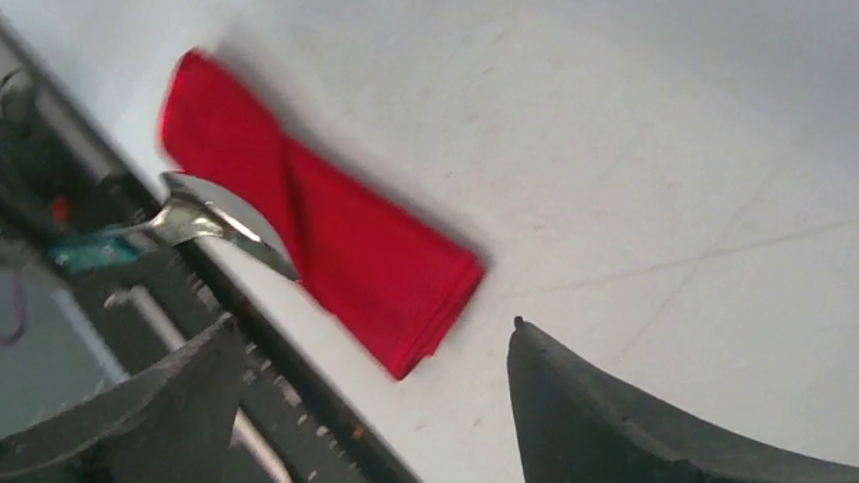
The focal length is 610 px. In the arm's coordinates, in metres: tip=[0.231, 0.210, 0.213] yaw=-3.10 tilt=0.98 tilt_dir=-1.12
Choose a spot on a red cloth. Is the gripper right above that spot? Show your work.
Red cloth: pixel (390, 275)
Going straight down, the gripper lands at: (567, 281)
Gap right in the picture ~ -0.100 m
Gap up in the picture ~ 0.002 m
Picture right, in the arm's axes = (cos(yaw), sin(yaw)) = (cos(-3.10), sin(-3.10)) = (-0.999, -0.042)
Picture up, in the arm's axes = (-sin(yaw), cos(yaw)) = (0.042, -0.999)
Move = gap right * picture right + gap up * picture up = -0.100 * (-0.999, -0.042) + 0.002 * (0.042, -0.999) = (0.100, 0.002) m
Target = tip + move = (0.231, 0.210) + (0.100, 0.002) = (0.331, 0.212) m
Length of the move = sqrt(0.100**2 + 0.002**2) = 0.100 m
Lined up (within 0.02 m)? 0.100 >= 0.02, so no
